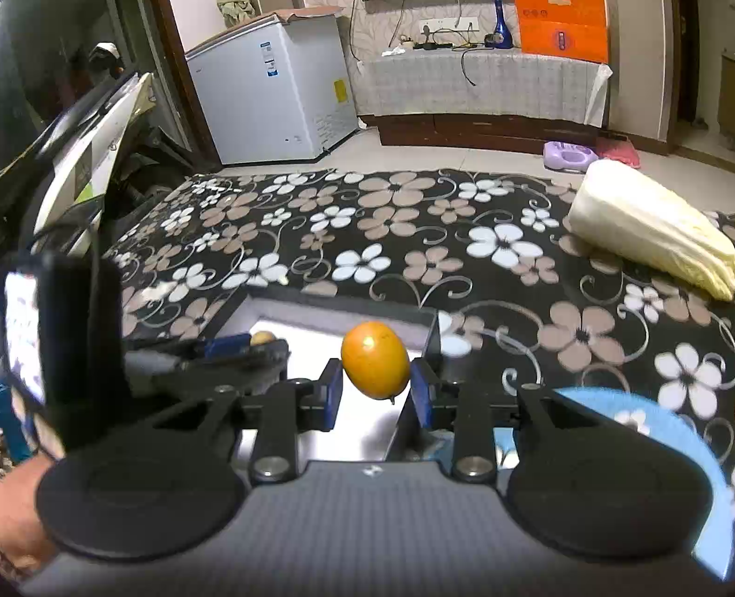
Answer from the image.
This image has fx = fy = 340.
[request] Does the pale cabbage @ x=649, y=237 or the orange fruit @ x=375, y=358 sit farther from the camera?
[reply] The pale cabbage
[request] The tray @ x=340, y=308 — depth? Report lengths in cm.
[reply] Around 25.7 centimetres
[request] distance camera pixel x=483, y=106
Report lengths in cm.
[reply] Around 139.4 centimetres
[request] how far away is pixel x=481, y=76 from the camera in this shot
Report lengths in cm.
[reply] Around 128.3 centimetres
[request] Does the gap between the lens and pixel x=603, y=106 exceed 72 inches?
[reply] No
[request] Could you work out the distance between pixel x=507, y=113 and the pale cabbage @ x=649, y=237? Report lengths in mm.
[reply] Around 1456 millimetres
